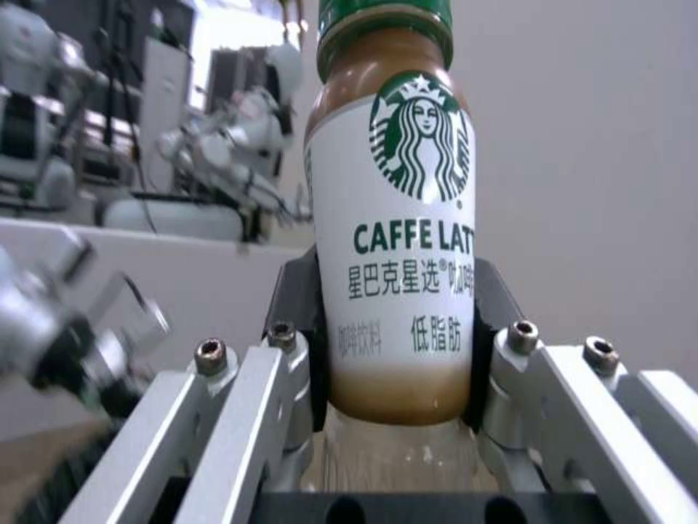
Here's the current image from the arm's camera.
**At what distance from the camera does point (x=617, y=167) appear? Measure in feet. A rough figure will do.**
4 feet

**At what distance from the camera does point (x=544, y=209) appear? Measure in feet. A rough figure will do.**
5 feet

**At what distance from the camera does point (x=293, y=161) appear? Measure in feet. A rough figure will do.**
8 feet

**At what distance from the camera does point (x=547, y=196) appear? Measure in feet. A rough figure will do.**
4 feet

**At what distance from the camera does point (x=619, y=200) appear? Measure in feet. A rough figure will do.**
4 feet

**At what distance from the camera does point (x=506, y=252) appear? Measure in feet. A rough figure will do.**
5 feet

